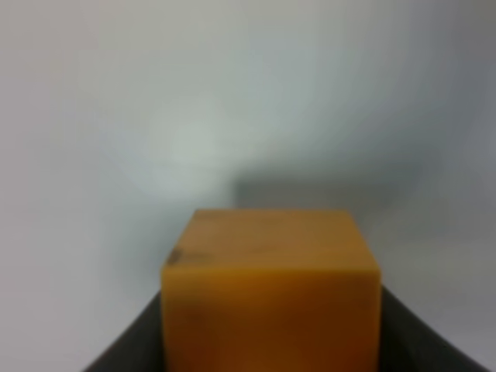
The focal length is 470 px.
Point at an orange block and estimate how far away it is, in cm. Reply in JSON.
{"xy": [271, 291], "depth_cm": 9.9}
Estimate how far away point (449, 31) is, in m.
0.136
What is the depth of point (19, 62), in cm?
14.7
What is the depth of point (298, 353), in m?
0.101
